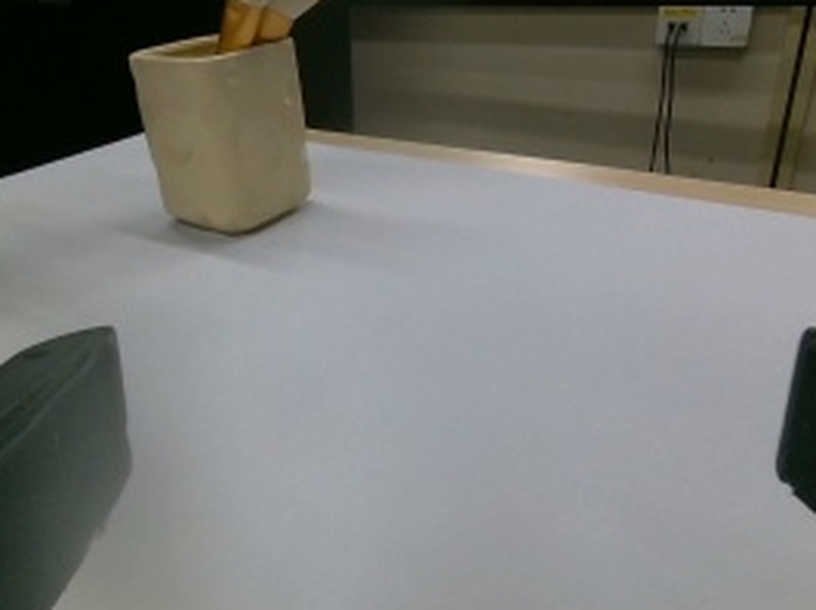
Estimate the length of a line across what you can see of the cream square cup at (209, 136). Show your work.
Real size ~ 9.5 cm
Edges: (150, 147), (301, 121)
Apparent size = sqrt((301 - 150)**2 + (147 - 121)**2) = 153 px
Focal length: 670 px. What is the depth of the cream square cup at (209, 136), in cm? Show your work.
Depth = focal length * real size / apparent size = 670 * 9.5 / 153 = 41.6 cm
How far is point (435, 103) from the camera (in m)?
1.692
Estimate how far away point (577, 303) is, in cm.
32.0
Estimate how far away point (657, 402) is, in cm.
25.1
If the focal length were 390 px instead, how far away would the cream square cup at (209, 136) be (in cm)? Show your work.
Depth = focal length * real size / apparent size = 390 * 9.5 / 153 = 24.2 cm
